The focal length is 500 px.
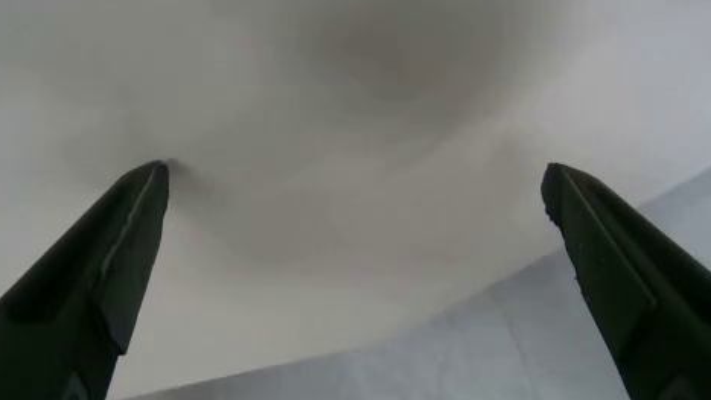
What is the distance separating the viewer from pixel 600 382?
57.0 cm

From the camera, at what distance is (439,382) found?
0.675 m

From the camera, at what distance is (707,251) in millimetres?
530

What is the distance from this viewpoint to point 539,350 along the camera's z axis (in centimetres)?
61.0
